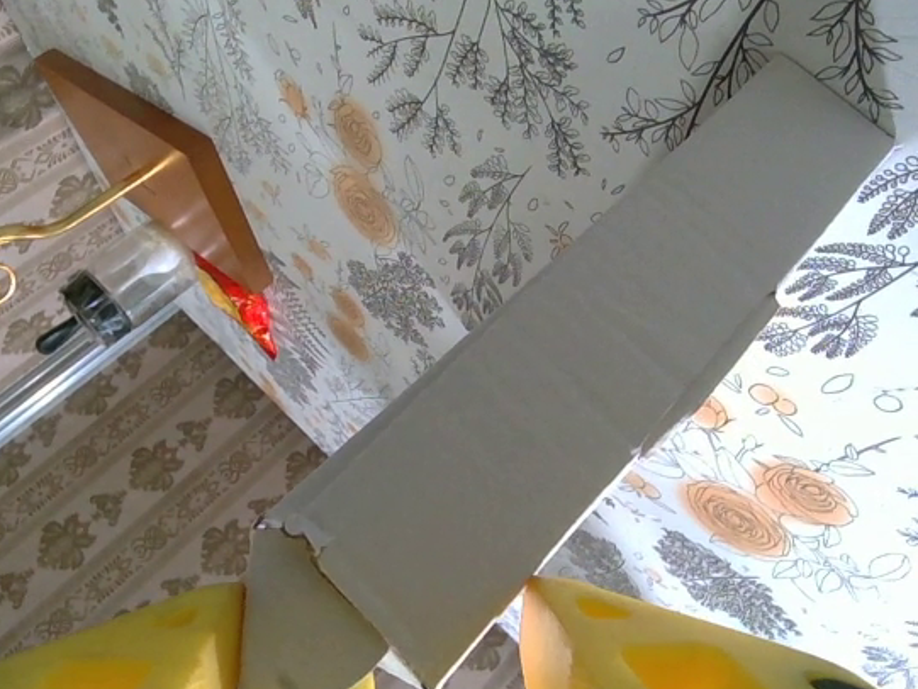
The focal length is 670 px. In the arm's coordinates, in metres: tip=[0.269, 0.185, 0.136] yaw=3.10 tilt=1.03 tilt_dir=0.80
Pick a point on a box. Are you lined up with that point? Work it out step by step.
Box: at (579, 413)
Going straight down, the gripper lands at: (849, 147)
Error right in the image ≈ 0.000 m
Error up in the image ≈ 0.010 m, after correcting for the viewing angle (in raw pixels, the point is below the landing spot)
Image right, in the arm's axes = (cos(yaw), sin(yaw)) = (cos(3.10), sin(3.10)) = (-0.999, 0.042)
Image up, in the arm's axes = (-sin(yaw), cos(yaw)) = (-0.042, -0.999)
Move = error right × image right + error up × image up = 0.000 × (-0.999, 0.042) + 0.010 × (-0.042, -0.999) = (0.000, -0.010) m
New position = tip + move = (0.269, 0.185) + (0.000, -0.010) = (0.269, 0.175) m
Length of the move = √(0.000² + (-0.010)²) = 0.010 m
Lined up (within 0.02 m)? 0.010 < 0.02, so yes
